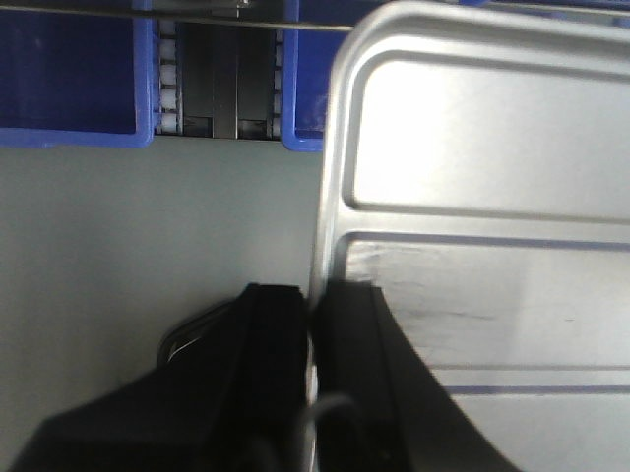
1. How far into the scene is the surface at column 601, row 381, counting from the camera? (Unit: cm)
Close to 15.4 cm.
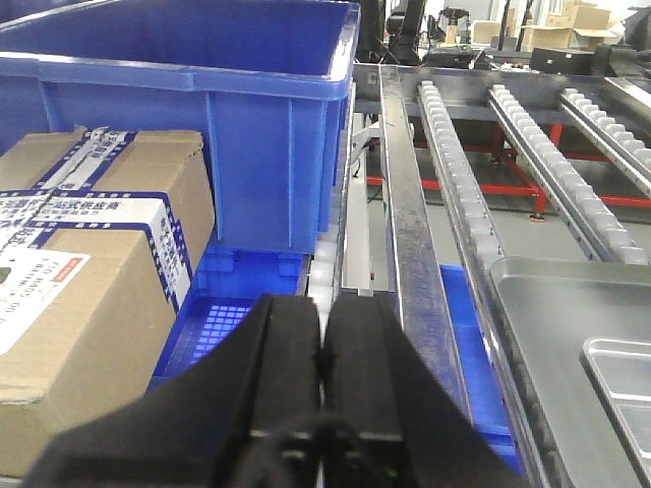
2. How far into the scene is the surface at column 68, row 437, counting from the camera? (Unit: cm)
Close to 6.1 cm.
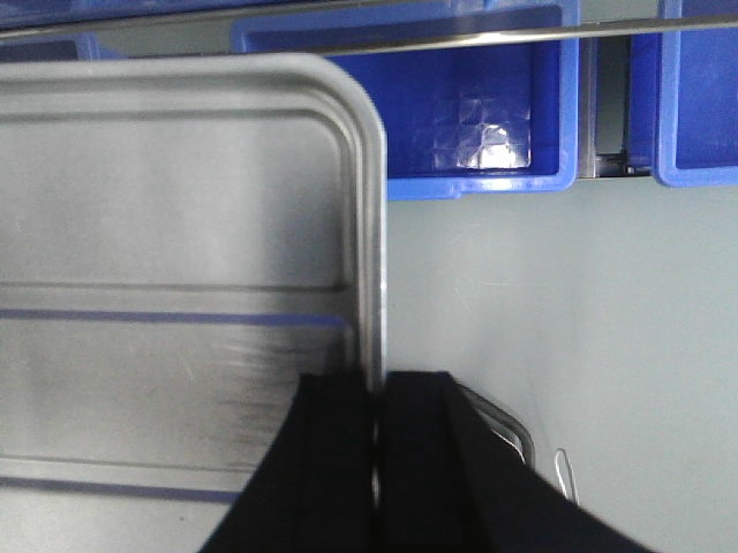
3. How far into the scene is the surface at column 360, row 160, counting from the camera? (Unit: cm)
Close to 11.9 cm.
